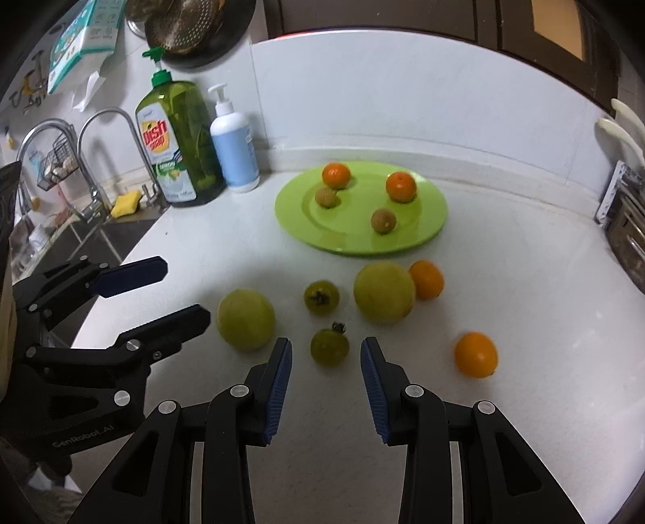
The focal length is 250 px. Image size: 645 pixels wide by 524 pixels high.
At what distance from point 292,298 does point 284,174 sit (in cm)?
27.7

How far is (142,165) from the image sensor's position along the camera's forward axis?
0.46 m

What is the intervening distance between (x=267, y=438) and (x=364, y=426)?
11.3 centimetres

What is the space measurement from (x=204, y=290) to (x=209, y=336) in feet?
0.20

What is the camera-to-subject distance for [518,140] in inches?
11.04

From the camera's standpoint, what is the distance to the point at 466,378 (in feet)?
0.54

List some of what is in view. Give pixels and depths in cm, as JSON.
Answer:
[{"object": "small green tomato", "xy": [329, 346], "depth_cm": 17.2}]

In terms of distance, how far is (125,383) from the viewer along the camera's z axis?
0.224 feet

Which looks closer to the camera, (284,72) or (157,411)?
(157,411)

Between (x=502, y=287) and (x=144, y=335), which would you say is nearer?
(x=144, y=335)

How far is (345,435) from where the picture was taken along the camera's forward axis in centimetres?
14.7

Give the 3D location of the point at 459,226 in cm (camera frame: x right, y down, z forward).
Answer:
(17.3, -6.5, 28.5)

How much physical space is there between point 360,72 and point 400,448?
449mm

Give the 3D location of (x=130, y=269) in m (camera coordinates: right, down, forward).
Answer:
(-0.127, -0.005, 0.125)

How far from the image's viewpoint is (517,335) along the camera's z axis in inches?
7.06

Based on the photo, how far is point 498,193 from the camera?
1.128 feet

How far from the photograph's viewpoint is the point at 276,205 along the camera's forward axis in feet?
1.01

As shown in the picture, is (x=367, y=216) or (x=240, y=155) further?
(x=240, y=155)
